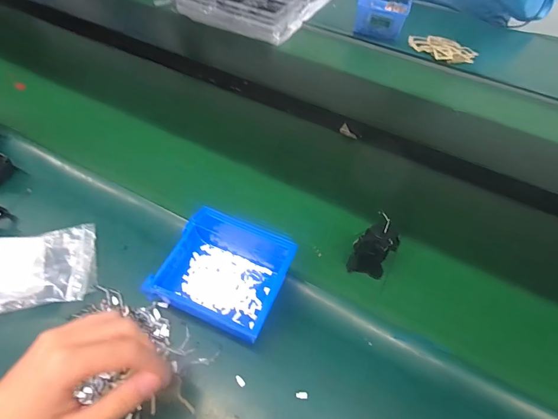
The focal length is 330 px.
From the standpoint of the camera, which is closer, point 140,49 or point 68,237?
point 68,237

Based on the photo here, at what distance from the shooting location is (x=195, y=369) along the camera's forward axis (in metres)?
0.348

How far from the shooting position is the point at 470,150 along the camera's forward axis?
91.3 centimetres

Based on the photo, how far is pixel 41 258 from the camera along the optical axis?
0.415m

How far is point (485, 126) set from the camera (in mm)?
876

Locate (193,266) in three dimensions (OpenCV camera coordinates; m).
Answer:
(-0.104, 0.069, 0.408)

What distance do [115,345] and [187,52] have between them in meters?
1.016

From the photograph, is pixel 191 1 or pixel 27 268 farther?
pixel 191 1

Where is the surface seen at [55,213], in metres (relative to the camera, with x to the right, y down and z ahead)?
(-0.306, 0.005, 0.457)

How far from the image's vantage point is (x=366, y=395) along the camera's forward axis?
0.347 m

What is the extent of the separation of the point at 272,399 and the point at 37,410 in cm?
20.7

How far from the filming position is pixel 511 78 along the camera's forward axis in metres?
1.086

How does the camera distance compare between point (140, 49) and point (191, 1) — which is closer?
point (140, 49)

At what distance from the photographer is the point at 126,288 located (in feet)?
1.299

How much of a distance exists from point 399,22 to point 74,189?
0.768 m

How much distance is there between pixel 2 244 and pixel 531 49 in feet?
4.462

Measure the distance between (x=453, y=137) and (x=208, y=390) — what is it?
0.911m

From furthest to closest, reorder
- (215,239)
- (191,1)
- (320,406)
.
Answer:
1. (191,1)
2. (215,239)
3. (320,406)

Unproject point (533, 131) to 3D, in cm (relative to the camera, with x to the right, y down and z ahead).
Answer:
(58.3, -17.8, 76.6)

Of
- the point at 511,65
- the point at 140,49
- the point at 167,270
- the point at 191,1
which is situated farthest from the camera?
the point at 511,65

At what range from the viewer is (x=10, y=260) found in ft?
1.258

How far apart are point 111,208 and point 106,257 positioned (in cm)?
7.3

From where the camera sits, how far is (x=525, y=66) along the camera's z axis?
41.06 inches
